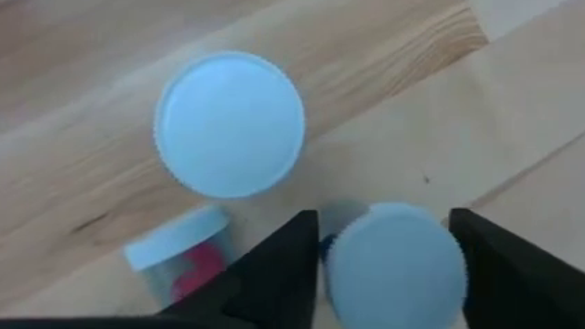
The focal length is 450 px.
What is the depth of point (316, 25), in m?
0.143
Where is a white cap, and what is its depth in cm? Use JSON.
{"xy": [229, 119], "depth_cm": 7.6}
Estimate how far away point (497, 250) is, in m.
0.080
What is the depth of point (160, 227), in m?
0.132
